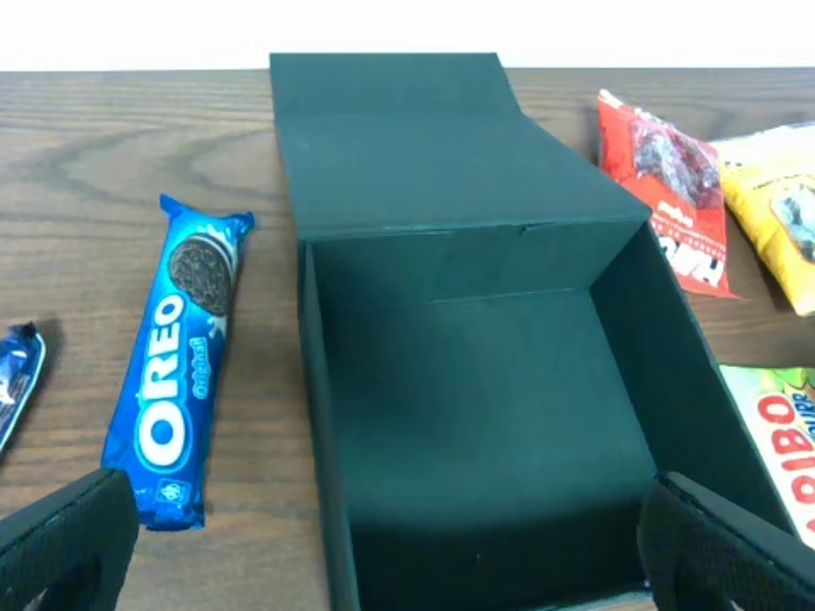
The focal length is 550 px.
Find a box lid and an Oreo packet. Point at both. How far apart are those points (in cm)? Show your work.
Box lid: at (416, 151), depth ≈ 36.6 cm
Oreo packet: at (160, 426), depth ≈ 26.1 cm
Gap across the image ≈ 20.4 cm
Depth gap = 36.6 - 26.1 = 10.5 cm
Total distance = sqrt(gap across the image^2 + depth gap^2) = sqrt(20.4^2 + 10.5^2) = 22.9 cm
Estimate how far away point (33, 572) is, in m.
0.070
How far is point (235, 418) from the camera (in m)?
0.304
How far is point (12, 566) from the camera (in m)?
0.066
